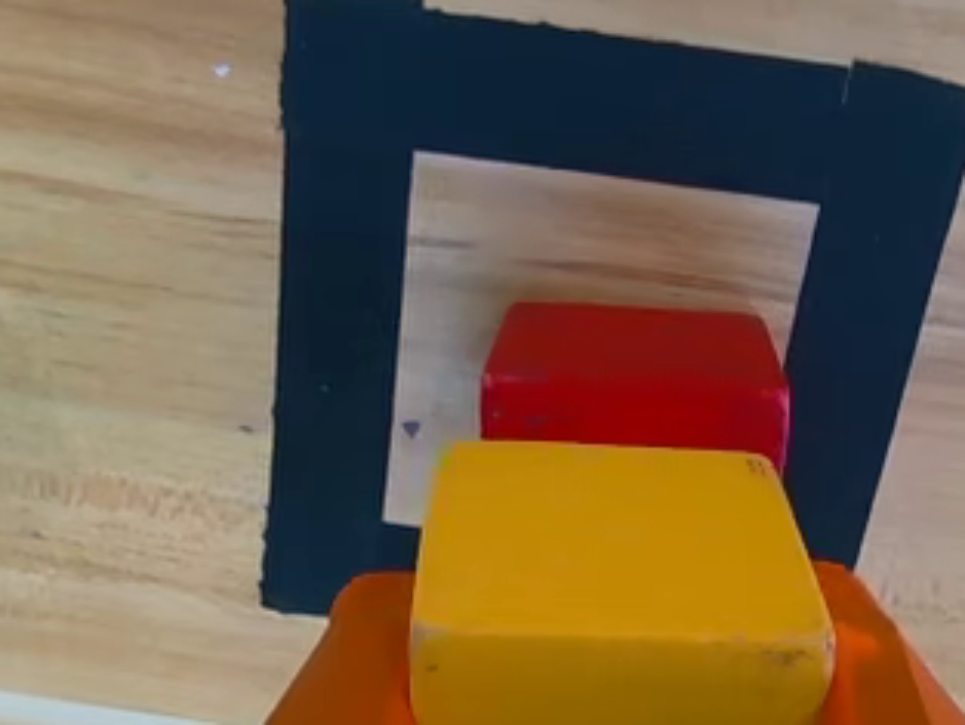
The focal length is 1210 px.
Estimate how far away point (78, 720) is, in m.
0.231
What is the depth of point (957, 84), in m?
0.175
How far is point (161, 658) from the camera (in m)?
0.224
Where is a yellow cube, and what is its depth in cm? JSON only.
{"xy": [618, 603], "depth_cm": 11.6}
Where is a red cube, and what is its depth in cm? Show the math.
Pixel: (633, 377)
Edges: (487, 361), (787, 396)
Size in the image = sqrt((787 - 487)**2 + (396 - 361)**2) = 302 px
True size ~ 3.9 cm
Distance from the camera = focal length * true size / size in the image = 1210 * 3.9 / 302 = 15.6 cm
